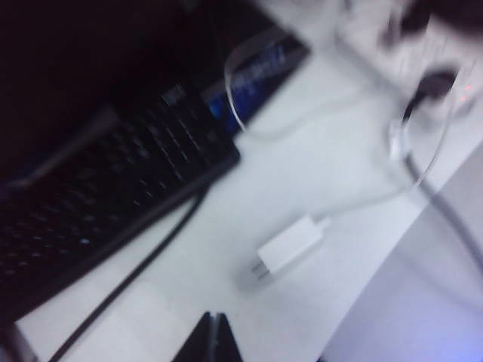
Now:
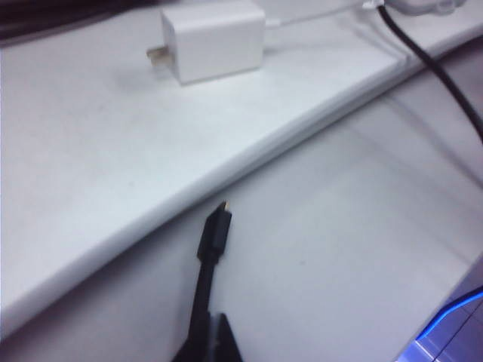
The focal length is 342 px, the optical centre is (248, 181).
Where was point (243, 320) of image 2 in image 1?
out of view
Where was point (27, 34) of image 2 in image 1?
[160, 250]
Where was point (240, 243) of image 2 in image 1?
out of view
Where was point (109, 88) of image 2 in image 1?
[231, 295]
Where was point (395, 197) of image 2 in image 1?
[425, 319]
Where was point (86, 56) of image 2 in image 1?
[205, 263]
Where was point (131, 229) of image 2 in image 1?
out of view
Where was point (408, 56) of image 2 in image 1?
[426, 204]
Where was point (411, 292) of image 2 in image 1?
out of view
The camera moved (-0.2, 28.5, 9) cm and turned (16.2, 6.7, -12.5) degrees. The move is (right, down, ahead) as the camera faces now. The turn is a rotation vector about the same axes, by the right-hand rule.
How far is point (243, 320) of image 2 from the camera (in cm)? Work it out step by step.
Same point in image 1: out of view, so can't triangulate
Estimated depth ≈ 18.8 cm
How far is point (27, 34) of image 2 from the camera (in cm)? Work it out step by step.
Same point in image 1: (160, 250)
Lens distortion: small
Without the rotation = (160, 250) rotated by (-16.2, -6.7, 12.5) degrees = (78, 335)
Parallax in y = 335 − 34 = 301 px
Pixels from centre = 335 − 181 = 154 px
Depth = (focal length × move down − pixels from centre × move ahead) ÷ parallax = (342 × 28.5 − 154 × 9) ÷ 301 = (9747 − 1386) ÷ 301 = 8361 ÷ 301 = 27.8 cm
